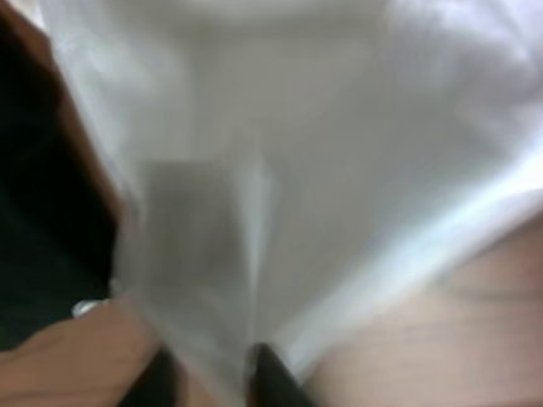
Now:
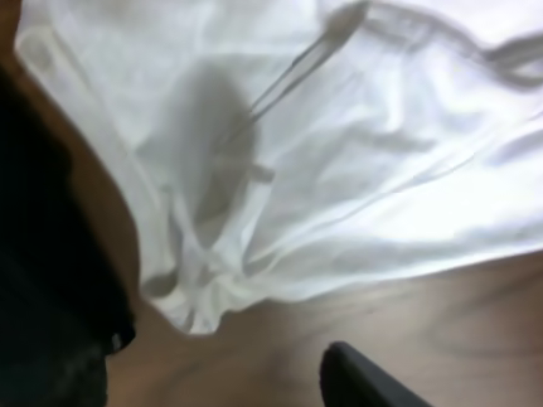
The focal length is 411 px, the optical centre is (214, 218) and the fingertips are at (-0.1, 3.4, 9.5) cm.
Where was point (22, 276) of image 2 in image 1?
[10, 214]
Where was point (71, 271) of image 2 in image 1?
[59, 208]
